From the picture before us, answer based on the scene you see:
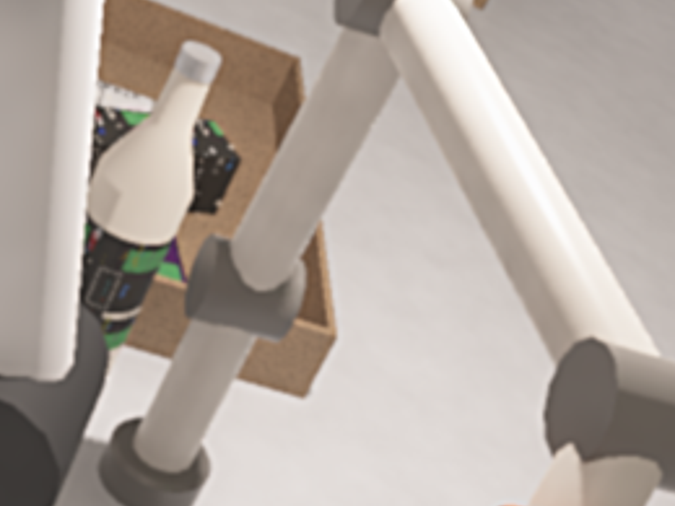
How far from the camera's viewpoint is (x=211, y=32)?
166.7cm

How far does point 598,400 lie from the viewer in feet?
2.012

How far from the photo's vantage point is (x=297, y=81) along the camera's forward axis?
5.374ft

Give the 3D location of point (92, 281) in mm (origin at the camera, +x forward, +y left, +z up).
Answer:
(1059, 190, -22)

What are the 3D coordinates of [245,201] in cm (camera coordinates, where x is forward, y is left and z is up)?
(148.7, 10.1, 5.8)

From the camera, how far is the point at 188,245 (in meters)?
1.361

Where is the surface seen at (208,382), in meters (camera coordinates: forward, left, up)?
(0.981, 0.092, -0.093)

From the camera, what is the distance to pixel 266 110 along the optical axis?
5.596 feet

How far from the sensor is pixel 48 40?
63.1cm

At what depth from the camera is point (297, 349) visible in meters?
1.203

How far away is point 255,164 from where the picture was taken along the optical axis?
1570 mm

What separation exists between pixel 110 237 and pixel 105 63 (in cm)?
62.4

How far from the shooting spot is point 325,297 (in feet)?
4.093
